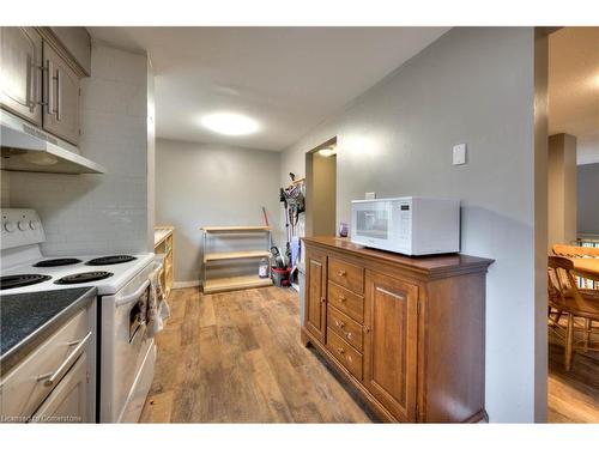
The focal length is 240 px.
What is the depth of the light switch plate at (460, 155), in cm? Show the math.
Opposite edges: (459, 143), (459, 165)
Physical span ≈ 12.6 cm
Span in the image = 165 - 143 = 22 px
Depth = focal length · physical span / span in the image = 240 · 12.6 / 22 = 137.5 cm
